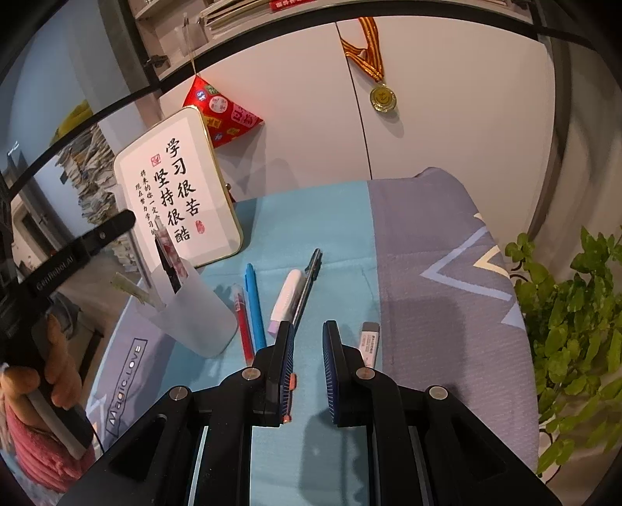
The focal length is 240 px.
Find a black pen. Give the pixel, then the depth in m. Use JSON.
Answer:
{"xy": [309, 280], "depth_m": 0.270}

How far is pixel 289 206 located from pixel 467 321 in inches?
12.53

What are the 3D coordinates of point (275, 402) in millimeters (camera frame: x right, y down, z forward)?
(-11, 45, 69)

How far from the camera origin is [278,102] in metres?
0.46

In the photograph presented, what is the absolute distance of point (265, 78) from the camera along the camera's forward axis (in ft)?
1.36

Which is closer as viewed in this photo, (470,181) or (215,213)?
(215,213)

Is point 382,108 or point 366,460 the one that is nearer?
point 366,460

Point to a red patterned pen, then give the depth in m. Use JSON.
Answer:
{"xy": [168, 245], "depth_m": 0.204}

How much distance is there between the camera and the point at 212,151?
291mm

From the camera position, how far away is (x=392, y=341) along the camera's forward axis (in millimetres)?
204

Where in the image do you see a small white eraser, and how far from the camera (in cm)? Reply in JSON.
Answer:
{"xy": [369, 342], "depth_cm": 20.0}

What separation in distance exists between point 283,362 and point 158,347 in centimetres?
27.9

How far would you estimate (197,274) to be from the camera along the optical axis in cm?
21.0

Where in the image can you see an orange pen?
(291, 381)

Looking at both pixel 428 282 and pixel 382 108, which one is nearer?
pixel 428 282

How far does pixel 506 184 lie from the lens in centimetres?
46.3

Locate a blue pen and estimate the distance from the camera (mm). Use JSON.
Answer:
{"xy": [255, 307], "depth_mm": 264}

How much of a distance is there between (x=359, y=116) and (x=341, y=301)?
438 millimetres

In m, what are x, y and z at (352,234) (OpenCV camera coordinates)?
(0.056, -0.042, 0.310)

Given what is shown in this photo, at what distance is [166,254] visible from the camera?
208 millimetres

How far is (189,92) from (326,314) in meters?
0.57

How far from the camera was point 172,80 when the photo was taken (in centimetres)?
43.6

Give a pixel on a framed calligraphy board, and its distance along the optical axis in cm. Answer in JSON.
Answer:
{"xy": [179, 194], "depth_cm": 31.0}
